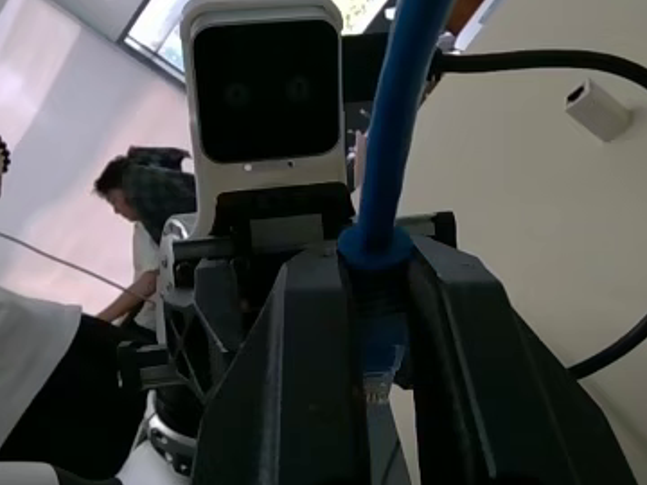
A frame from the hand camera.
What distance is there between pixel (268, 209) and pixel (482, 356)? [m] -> Roughly 0.137 metres.
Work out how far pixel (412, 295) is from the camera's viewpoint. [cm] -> Roughly 8.7 centimetres.
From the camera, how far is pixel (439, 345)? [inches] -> Roughly 2.9 inches.
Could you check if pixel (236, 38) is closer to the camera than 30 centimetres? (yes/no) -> Yes.
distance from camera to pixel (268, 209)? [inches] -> Roughly 8.0 inches.
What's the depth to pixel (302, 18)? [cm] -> Roughly 18.9 centimetres.
